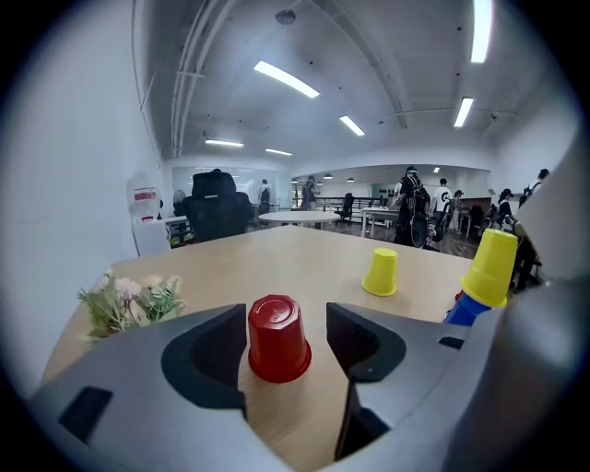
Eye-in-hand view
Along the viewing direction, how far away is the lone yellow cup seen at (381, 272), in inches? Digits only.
9.0
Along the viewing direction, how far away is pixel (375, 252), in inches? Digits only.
9.5
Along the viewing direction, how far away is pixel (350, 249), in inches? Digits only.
18.9
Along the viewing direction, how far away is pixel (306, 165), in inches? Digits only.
221.0
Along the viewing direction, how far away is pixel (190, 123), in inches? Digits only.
116.4
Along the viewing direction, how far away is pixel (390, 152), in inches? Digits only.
141.7
